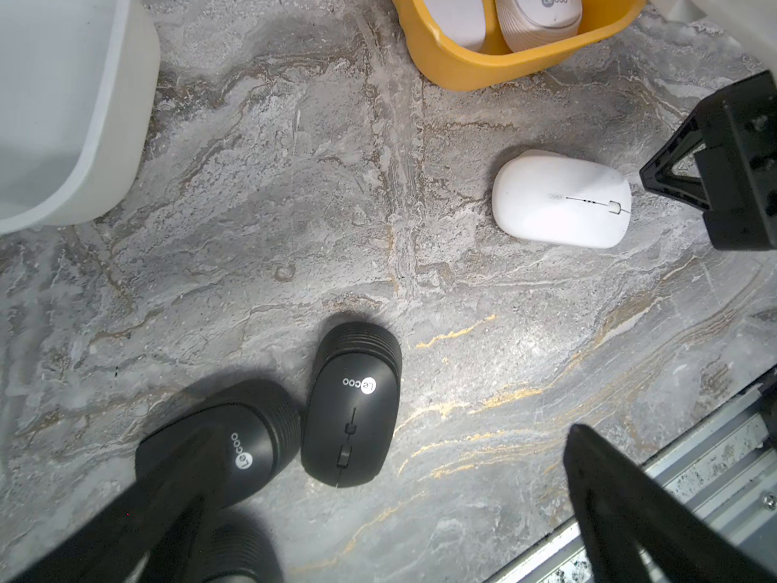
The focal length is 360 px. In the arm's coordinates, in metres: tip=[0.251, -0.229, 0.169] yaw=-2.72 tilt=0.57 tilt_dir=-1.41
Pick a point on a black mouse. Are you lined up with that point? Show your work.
Black mouse: pixel (356, 389)
Spot straight below the gripper: (364, 354)
Gap right in the picture ~ -0.005 m
Gap up in the picture ~ -0.019 m
Picture right, in the arm's axes = (cos(yaw), sin(yaw)) = (cos(-2.72), sin(-2.72)) = (-0.912, -0.409)
Picture up, in the arm's axes = (-sin(yaw), cos(yaw)) = (0.409, -0.912)
Move = gap right * picture right + gap up * picture up = -0.005 * (-0.912, -0.409) + (-0.019) * (0.409, -0.912) = (-0.003, 0.019) m
Target = tip + move = (0.251, -0.229) + (-0.003, 0.019) = (0.248, -0.210) m
Length of the move = sqrt((-0.003)**2 + 0.019**2) = 0.019 m
Lined up (within 0.02 m)? 0.019 < 0.02, so yes
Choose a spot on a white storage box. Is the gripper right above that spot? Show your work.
White storage box: pixel (26, 53)
Spot straight below the gripper: (364, 354)
Gap right in the picture ~ -0.212 m
Gap up in the picture ~ 0.176 m
Picture right, in the arm's axes = (cos(yaw), sin(yaw)) = (cos(-2.72), sin(-2.72)) = (-0.912, -0.409)
Picture up, in the arm's axes = (-sin(yaw), cos(yaw)) = (0.409, -0.912)
Move = gap right * picture right + gap up * picture up = -0.212 * (-0.912, -0.409) + 0.176 * (0.409, -0.912) = (0.265, -0.074) m
Target = tip + move = (0.251, -0.229) + (0.265, -0.074) = (0.516, -0.303) m
Length of the move = sqrt(0.265**2 + (-0.074)**2) = 0.275 m
Lined up (within 0.02 m)? 0.275 >= 0.02, so no
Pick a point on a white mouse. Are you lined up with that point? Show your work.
White mouse: pixel (560, 199)
Spot straight below the gripper: (364, 354)
Gap right in the picture ~ 0.138 m
Gap up in the picture ~ 0.096 m
Picture right, in the arm's axes = (cos(yaw), sin(yaw)) = (cos(-2.72), sin(-2.72)) = (-0.912, -0.409)
Picture up, in the arm's axes = (-sin(yaw), cos(yaw)) = (0.409, -0.912)
Move = gap right * picture right + gap up * picture up = 0.138 * (-0.912, -0.409) + 0.096 * (0.409, -0.912) = (-0.087, -0.144) m
Target = tip + move = (0.251, -0.229) + (-0.087, -0.144) = (0.164, -0.373) m
Length of the move = sqrt((-0.087)**2 + (-0.144)**2) = 0.168 m
Lined up (within 0.02 m)? 0.168 >= 0.02, so no
